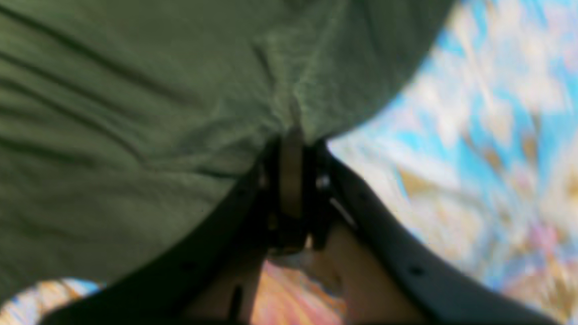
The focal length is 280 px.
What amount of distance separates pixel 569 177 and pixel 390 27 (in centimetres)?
9.6

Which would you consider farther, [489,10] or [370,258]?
[489,10]

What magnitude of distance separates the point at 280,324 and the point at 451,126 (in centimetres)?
13.6

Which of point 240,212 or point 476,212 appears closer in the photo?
point 240,212

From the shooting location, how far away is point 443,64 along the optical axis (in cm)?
11.9

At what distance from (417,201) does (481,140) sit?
38mm

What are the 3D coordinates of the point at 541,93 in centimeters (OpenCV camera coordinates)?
(10.3, -2.8, 10.8)

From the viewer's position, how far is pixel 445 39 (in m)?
0.118

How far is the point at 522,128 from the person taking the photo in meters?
0.111

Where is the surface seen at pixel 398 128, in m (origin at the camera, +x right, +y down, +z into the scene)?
(0.051, -0.016, 0.127)

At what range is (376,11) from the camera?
0.381ft

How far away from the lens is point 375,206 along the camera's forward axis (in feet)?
0.249

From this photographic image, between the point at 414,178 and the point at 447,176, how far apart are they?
1.4cm

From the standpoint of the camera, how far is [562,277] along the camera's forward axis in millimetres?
110

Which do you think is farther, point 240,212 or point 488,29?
point 488,29

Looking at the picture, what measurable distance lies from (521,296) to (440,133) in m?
0.081

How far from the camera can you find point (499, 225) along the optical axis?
0.117 m

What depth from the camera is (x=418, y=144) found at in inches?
4.89

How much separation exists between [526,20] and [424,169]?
72mm

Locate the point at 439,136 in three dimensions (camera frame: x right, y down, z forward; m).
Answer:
(0.068, -0.012, 0.121)

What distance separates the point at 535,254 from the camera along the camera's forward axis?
4.45 inches
